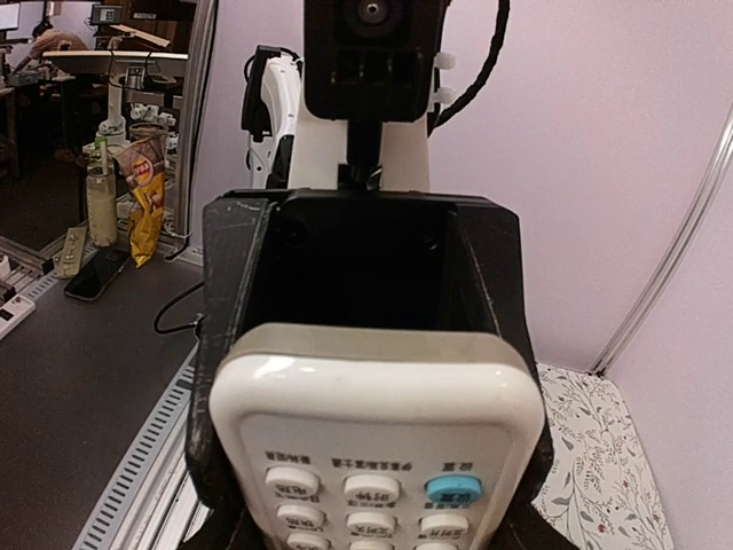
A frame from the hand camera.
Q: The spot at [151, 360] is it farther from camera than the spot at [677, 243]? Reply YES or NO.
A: NO
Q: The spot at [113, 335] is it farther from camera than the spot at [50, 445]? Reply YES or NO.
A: YES
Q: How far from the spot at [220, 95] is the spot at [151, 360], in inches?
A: 18.8
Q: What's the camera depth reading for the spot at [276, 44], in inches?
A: 22.9
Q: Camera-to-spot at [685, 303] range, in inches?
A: 24.4
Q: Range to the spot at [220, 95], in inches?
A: 25.0
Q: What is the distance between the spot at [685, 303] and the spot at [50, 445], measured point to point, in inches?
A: 43.5
